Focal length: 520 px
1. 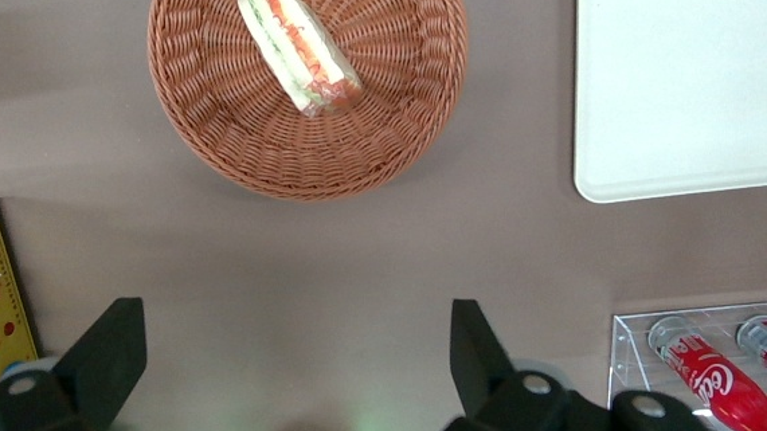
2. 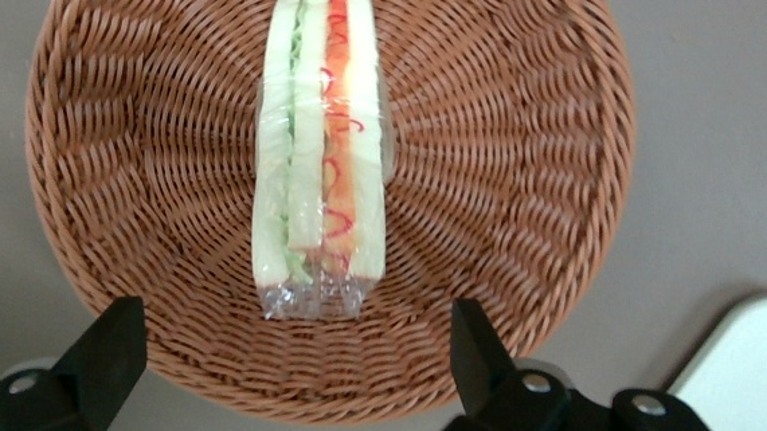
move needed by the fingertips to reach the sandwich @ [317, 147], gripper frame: right 0.3 centimeters, up 4.2 centimeters, forward 4.8 centimeters
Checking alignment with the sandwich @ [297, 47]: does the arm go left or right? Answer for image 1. left
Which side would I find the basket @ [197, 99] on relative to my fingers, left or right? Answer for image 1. left
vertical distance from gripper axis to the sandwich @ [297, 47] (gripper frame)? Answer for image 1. up 8.3 centimeters
